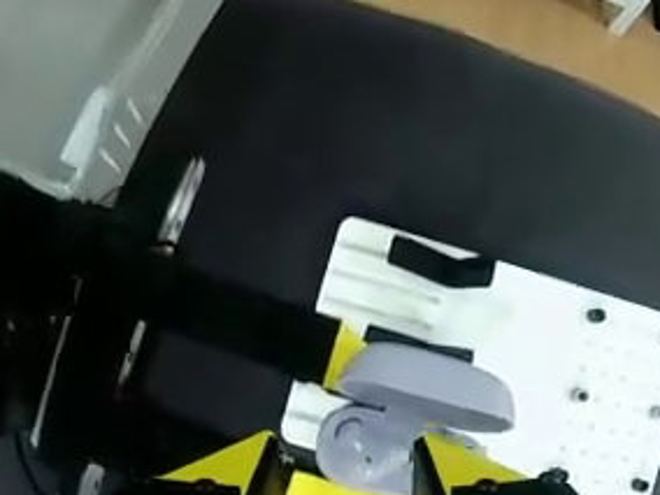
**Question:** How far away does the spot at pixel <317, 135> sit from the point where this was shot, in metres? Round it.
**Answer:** Around 0.36 metres.

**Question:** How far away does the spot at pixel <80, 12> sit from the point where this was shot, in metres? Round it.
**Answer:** Around 0.40 metres.

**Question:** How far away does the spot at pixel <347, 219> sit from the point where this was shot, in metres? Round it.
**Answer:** Around 0.35 metres.

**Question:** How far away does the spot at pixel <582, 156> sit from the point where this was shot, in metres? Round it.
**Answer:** Around 0.37 metres.

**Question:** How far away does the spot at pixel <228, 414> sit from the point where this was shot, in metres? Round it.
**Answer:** Around 0.32 metres.

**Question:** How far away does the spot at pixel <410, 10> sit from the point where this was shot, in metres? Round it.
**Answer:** Around 1.26 metres.

